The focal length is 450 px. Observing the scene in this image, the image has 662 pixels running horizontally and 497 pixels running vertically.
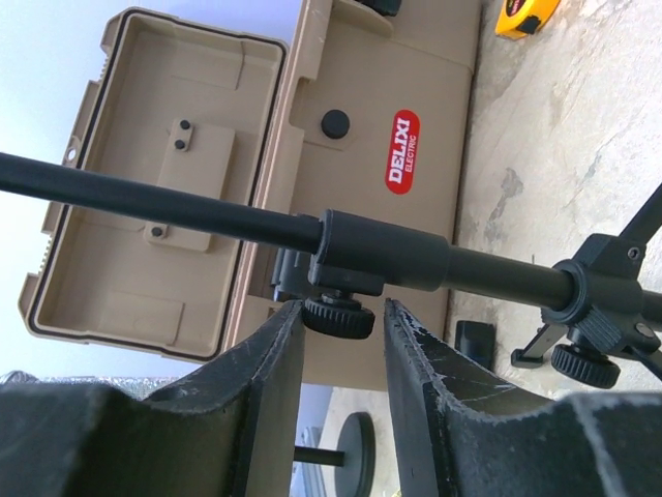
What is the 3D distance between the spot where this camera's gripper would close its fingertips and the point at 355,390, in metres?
0.48

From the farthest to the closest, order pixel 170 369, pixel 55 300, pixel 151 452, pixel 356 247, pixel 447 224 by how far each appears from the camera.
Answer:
pixel 170 369
pixel 55 300
pixel 447 224
pixel 356 247
pixel 151 452

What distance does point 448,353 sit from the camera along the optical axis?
95mm

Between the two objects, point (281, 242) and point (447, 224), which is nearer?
point (281, 242)

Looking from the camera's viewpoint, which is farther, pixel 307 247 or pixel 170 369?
pixel 170 369

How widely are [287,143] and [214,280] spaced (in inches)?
11.87

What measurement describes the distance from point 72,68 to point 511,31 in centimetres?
59.6

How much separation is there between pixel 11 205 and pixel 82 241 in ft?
0.61

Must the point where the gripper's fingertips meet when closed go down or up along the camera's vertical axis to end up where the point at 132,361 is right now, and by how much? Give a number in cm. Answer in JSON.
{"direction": "down", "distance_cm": 15.3}

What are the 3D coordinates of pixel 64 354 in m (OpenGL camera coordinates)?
(-0.415, -0.166, -0.707)

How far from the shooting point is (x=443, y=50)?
417 mm

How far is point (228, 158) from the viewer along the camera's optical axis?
1.988 ft

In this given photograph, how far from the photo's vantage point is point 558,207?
272mm

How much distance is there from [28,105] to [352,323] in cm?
71.3

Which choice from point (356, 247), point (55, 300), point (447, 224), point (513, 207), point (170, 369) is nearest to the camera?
point (356, 247)

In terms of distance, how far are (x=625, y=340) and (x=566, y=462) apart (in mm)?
124

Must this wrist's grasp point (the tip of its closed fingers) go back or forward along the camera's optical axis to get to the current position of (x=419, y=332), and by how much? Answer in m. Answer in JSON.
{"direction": "back", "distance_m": 0.039}

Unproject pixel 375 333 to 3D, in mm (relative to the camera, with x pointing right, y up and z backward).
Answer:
(36, -67, -352)

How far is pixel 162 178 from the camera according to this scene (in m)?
0.59

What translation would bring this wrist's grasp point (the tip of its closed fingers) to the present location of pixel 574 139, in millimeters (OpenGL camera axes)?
(146, 95, -122)

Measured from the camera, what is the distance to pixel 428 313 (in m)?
0.37

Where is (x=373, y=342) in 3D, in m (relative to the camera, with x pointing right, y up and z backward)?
(0.034, -0.074, -0.351)

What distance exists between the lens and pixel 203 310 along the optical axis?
58.0cm

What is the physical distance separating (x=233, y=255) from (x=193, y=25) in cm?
32.2

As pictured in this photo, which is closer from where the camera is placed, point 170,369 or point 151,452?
point 151,452

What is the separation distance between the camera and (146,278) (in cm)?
58.0

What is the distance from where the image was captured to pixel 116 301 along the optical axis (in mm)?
570
